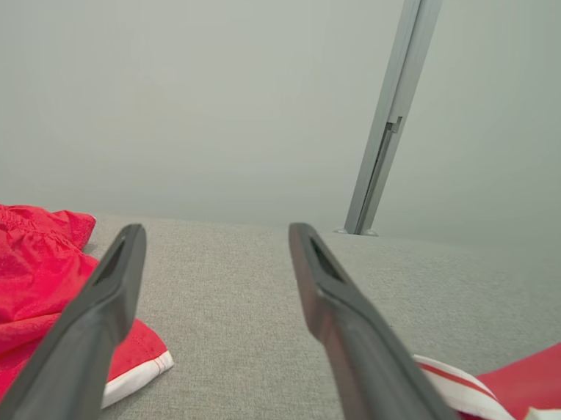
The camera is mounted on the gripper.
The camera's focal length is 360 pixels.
Prompt: how much farther is the spot at <244, 337> compared to the spot at <62, 289>
A: 3.0 centimeters B: 8.5 centimeters C: 1.8 centimeters D: 5.0 centimeters
Response: D

Prompt: Estimate how far the spot at <62, 289> lies from the spot at <404, 147> in the physical scene.
A: 46.0 centimeters B: 114.9 centimeters C: 72.7 centimeters
Response: C

Prompt: Please determine how far apart the spot at <454, 296> and the spot at <51, 246> are.
A: 12.1 centimeters B: 21.9 centimeters C: 39.7 centimeters D: 71.8 centimeters
Response: C

Prompt: Estimate depth: the spot at <126, 391>.
A: 15.7 centimeters B: 22.4 centimeters
Response: B

